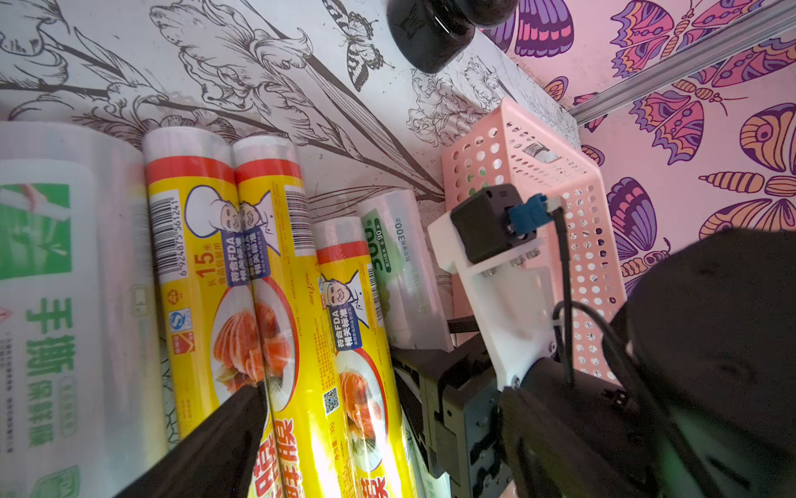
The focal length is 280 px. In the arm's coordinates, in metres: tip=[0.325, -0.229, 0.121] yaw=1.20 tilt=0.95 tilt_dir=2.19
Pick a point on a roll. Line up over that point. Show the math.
Roll: at (81, 421)
Going straight down, the gripper lands at: (305, 376)
Gap right in the image ≈ -0.082 m
Gap up in the image ≈ -0.006 m
Image right, in the arm's axes = (cos(yaw), sin(yaw)) = (cos(1.20), sin(1.20)) = (0.362, 0.932)
Image up, in the arm's axes = (-sin(yaw), cos(yaw)) = (-0.932, 0.362)
Move = gap right × image right + gap up × image up = -0.082 × (0.362, 0.932) + (-0.006) × (-0.932, 0.362) = (-0.024, -0.079) m
Target = tip + move = (0.325, -0.229) + (-0.024, -0.079) = (0.301, -0.308) m
Length of the move = √((-0.024)² + (-0.079)²) = 0.083 m
Lined up before the move (within 0.02 m)? 0.083 ≥ 0.02, so no
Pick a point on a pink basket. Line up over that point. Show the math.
Pink basket: at (493, 156)
Going straight down, the gripper lands at: (305, 376)
Gap right in the image ≈ 0.151 m
Gap up in the image ≈ 0.164 m
Image right, in the arm's axes = (cos(yaw), sin(yaw)) = (cos(1.20), sin(1.20)) = (0.362, 0.932)
Image up, in the arm's axes = (-sin(yaw), cos(yaw)) = (-0.932, 0.362)
Move = gap right × image right + gap up × image up = 0.151 × (0.362, 0.932) + 0.164 × (-0.932, 0.362) = (-0.098, 0.200) m
Target = tip + move = (0.325, -0.229) + (-0.098, 0.200) = (0.227, -0.029) m
Length of the move = √((-0.098)² + 0.200²) = 0.223 m
Lined up before the move (within 0.02 m)? 0.223 ≥ 0.02, so no
